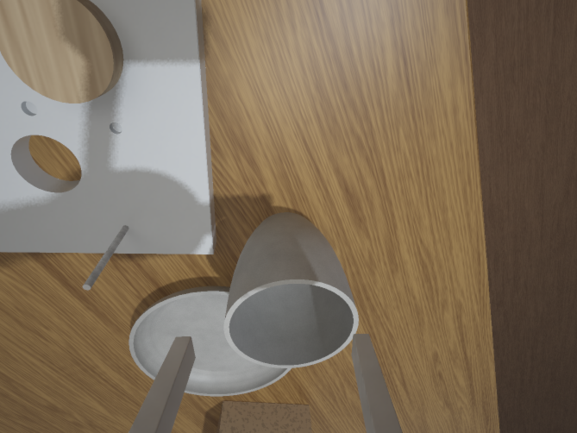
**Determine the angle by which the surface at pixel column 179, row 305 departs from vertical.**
90 degrees

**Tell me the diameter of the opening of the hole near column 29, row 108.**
9 millimeters

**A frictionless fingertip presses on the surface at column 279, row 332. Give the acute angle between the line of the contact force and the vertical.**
87 degrees

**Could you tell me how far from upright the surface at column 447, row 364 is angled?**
90 degrees

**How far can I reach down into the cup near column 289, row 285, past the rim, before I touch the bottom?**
86 millimeters

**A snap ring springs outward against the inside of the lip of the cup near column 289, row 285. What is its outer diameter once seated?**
74 millimeters

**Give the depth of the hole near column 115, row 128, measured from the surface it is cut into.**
4 millimeters

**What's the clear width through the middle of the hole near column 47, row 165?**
40 millimeters

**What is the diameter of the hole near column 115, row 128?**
7 millimeters

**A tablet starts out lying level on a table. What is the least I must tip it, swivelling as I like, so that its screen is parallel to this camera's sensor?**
34 degrees

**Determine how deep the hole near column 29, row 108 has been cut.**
4 millimeters

